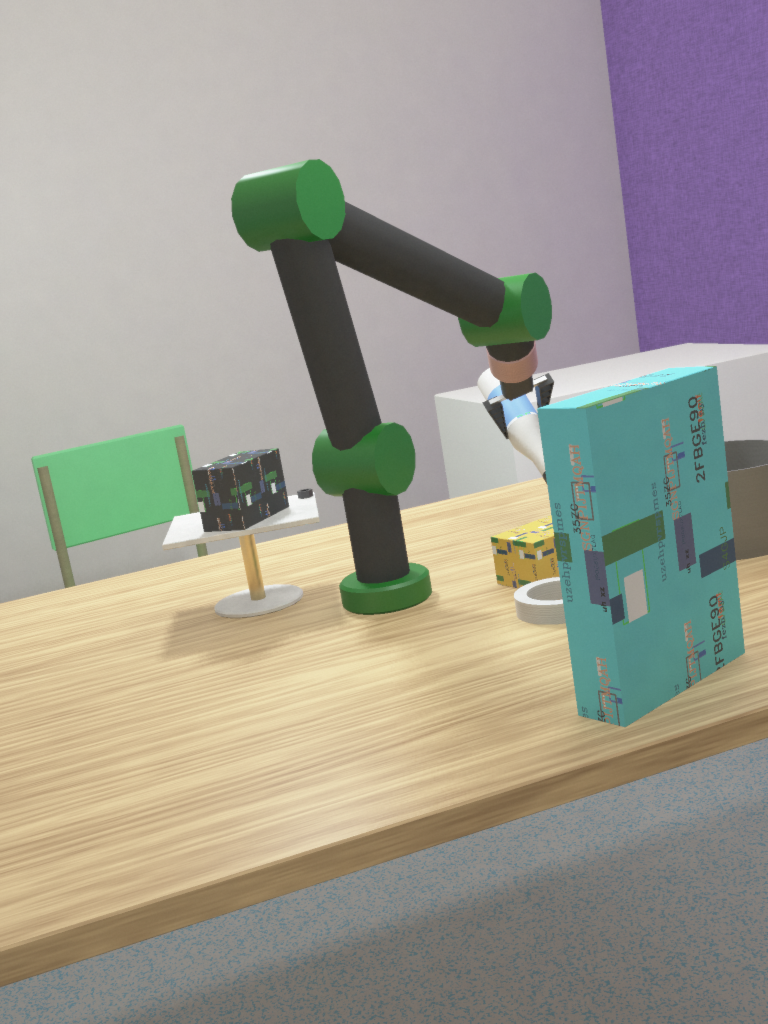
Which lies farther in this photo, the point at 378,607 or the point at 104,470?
the point at 104,470

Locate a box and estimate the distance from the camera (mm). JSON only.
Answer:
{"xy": [643, 539], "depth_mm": 980}

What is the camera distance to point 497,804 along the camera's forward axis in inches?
35.59

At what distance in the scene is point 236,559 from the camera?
1.84 meters

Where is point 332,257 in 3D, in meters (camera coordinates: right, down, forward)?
(-0.062, -0.304, 1.328)

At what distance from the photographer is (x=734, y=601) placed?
1080 millimetres

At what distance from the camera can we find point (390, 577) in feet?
4.69

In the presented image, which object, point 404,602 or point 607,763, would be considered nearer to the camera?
point 607,763

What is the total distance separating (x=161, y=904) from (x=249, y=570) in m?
0.74

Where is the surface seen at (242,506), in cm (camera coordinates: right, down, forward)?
(-18.3, -0.7, 143.9)

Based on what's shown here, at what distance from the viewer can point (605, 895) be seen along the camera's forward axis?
2.05m

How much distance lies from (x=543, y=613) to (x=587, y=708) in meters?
0.27

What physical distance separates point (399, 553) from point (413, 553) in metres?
0.26

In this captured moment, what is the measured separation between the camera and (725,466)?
3.467ft

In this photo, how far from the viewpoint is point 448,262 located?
143.2 cm

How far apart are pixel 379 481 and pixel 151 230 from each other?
8.856 ft

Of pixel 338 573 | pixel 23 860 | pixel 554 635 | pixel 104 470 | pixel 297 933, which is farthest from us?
pixel 104 470

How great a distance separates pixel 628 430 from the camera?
3.140ft
